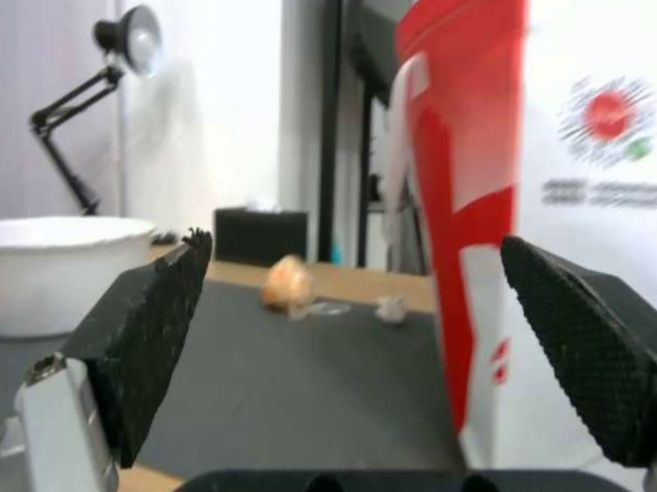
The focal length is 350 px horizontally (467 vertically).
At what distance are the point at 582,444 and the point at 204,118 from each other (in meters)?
0.979

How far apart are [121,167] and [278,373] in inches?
37.16

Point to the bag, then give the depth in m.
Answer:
(528,186), 0.210 m

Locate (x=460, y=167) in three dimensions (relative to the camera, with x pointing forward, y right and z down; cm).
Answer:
(25.0, 9.6, -4.3)

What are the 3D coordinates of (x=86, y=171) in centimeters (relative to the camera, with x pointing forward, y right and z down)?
(107.0, -74.9, -17.3)

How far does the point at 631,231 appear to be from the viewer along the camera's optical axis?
0.191 m

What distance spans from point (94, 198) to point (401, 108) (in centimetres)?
91.7

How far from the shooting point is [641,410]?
0.071 m

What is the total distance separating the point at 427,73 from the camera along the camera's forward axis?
0.286 metres

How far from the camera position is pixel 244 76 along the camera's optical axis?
0.918 m

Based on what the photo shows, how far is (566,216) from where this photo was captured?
0.663 feet

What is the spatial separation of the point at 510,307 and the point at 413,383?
17.8cm

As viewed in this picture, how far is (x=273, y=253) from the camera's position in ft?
2.604

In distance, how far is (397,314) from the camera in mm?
506

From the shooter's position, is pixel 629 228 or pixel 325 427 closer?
pixel 629 228

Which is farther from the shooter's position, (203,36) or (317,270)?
(203,36)

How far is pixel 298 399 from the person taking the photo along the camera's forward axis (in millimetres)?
332

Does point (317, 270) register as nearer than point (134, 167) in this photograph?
Yes
